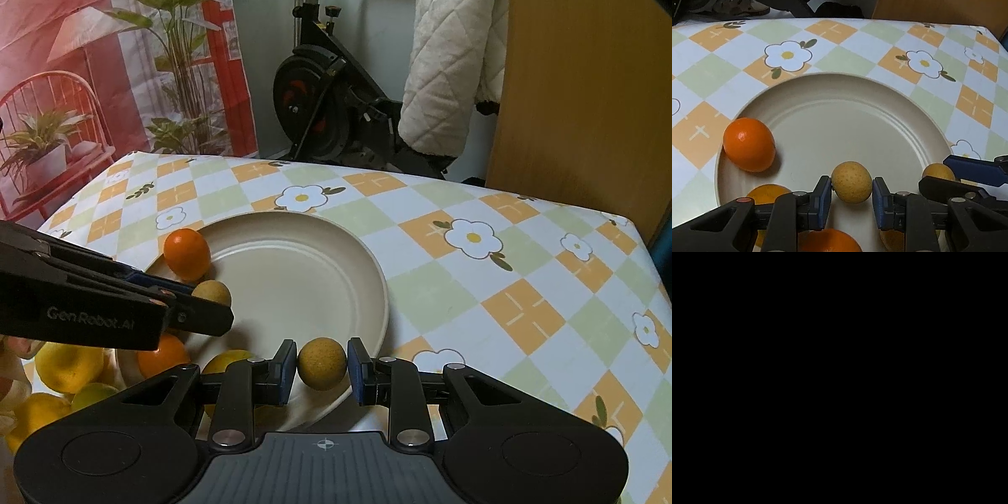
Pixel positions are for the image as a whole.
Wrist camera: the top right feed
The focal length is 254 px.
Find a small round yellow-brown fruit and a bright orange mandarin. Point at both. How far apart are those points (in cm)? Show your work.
Small round yellow-brown fruit: at (850, 181), depth ~ 15.0 cm
Bright orange mandarin: at (749, 144), depth ~ 16.5 cm
Gap across the image ~ 7.3 cm
Depth gap = 16.5 - 15.0 = 1.5 cm
Total distance = sqrt(gap across the image**2 + depth gap**2) = sqrt(7.3**2 + 1.5**2) = 7.5 cm
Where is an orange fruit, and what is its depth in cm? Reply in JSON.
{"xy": [830, 240], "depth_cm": 14.4}
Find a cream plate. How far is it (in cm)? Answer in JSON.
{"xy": [848, 96], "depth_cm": 24.4}
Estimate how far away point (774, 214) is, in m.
0.088
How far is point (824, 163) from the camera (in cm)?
20.9
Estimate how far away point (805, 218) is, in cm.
10.4
